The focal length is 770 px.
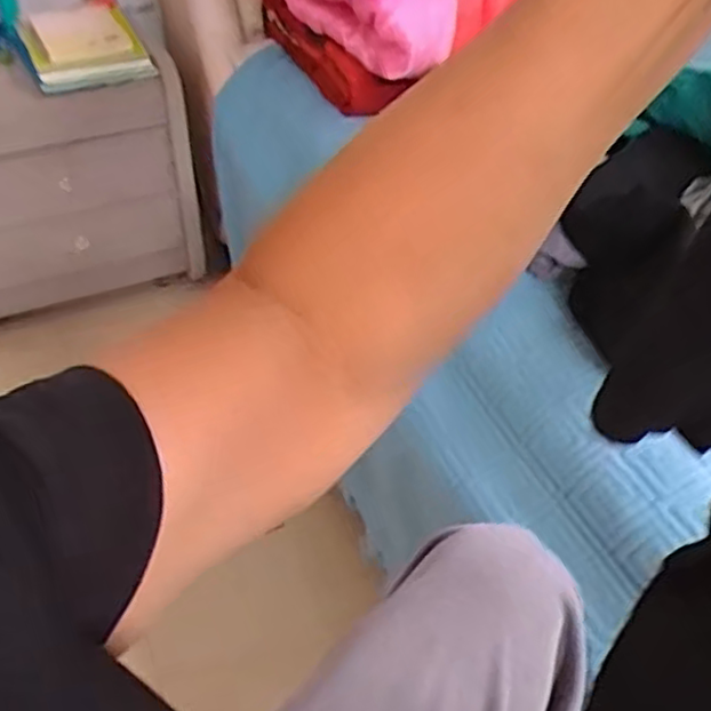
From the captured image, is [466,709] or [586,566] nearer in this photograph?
[466,709]

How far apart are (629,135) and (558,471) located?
412mm

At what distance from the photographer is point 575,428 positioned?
0.700 meters

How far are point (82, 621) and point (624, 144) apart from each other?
80.3cm

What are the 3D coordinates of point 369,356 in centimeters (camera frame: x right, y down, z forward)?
(0.6, 0.1, 31.7)

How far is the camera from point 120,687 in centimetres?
23.3

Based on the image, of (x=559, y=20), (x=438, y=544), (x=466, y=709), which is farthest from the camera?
(x=438, y=544)

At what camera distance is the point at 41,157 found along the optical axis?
1214 millimetres

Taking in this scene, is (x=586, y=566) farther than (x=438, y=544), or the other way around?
(x=586, y=566)

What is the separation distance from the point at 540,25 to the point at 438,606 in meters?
0.381

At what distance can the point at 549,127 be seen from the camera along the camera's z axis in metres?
0.274

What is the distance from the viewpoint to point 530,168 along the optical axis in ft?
0.937

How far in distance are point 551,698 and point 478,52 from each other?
466 millimetres

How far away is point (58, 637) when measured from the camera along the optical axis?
0.716 feet

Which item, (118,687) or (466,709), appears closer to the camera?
(118,687)

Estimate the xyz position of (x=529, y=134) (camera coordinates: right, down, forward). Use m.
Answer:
(0.061, -0.077, 0.276)

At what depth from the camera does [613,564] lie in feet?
2.090

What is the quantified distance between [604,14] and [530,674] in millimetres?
422

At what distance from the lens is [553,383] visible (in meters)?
0.723

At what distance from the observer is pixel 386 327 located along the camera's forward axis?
12.47 inches

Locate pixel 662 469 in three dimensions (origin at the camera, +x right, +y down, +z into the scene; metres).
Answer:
(0.264, 0.098, 0.660)

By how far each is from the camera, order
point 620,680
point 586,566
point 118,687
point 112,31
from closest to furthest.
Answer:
point 118,687 < point 620,680 < point 586,566 < point 112,31

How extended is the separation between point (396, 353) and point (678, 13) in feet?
0.508
